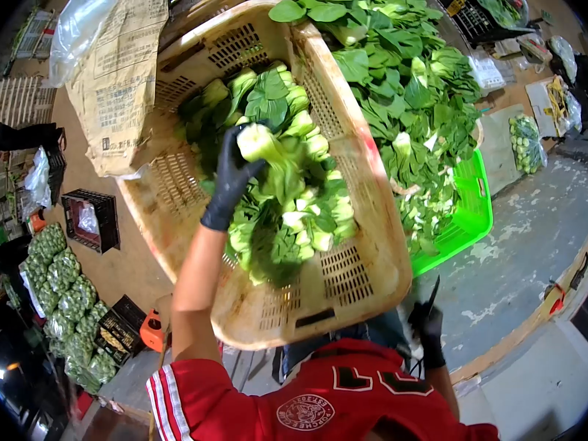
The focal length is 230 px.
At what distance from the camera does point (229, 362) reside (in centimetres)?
113.1

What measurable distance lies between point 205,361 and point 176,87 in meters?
0.57

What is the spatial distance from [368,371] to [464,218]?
3.888 ft

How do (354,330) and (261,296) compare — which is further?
(261,296)

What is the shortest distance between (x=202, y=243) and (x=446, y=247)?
112.7cm

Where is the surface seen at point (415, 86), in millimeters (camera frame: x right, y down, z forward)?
(289, -321, 414)

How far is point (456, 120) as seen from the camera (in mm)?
572

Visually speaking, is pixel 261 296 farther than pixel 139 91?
Yes

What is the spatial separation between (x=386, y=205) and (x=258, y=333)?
43.5 centimetres

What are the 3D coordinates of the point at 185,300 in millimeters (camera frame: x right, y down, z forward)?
(-176, 131, 322)

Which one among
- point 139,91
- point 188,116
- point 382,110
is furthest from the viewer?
point 188,116

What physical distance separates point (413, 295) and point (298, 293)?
70.4 cm

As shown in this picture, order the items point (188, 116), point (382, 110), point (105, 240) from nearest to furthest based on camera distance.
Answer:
point (382, 110)
point (188, 116)
point (105, 240)

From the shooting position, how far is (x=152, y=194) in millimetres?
451

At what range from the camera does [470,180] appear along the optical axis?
88.8 cm

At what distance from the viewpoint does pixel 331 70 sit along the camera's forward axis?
296mm

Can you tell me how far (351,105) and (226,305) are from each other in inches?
20.94

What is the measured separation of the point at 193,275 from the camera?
32.9 centimetres

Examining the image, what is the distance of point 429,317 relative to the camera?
0.38 m

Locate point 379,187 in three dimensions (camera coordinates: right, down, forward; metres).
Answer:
(0.141, -0.055, 0.351)

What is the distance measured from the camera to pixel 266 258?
0.66m

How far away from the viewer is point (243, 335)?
526 mm

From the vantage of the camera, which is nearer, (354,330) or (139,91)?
(139,91)
